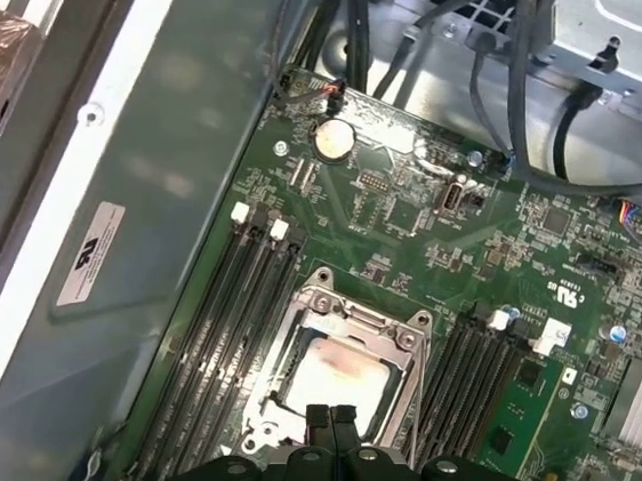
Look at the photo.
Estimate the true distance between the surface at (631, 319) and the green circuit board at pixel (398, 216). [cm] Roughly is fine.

13 cm.

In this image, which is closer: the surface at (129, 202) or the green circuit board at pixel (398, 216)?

The surface at (129, 202).

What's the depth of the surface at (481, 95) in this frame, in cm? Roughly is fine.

25 cm.

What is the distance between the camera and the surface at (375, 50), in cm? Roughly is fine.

26 cm.

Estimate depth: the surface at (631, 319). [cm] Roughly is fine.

24 cm.

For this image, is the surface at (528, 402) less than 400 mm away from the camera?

Yep.

